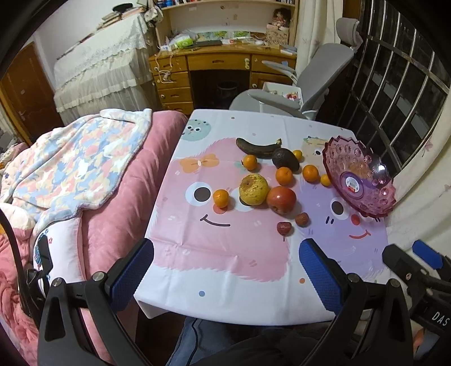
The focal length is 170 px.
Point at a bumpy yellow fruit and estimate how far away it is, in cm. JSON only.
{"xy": [252, 189], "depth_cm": 37.0}
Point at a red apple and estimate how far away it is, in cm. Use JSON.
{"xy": [281, 200], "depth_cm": 35.0}
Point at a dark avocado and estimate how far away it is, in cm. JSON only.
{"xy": [285, 159], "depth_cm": 42.5}
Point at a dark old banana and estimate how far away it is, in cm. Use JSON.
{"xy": [258, 149], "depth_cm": 46.8}
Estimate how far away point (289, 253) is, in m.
0.35
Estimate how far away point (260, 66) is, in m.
1.04
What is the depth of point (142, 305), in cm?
30.9
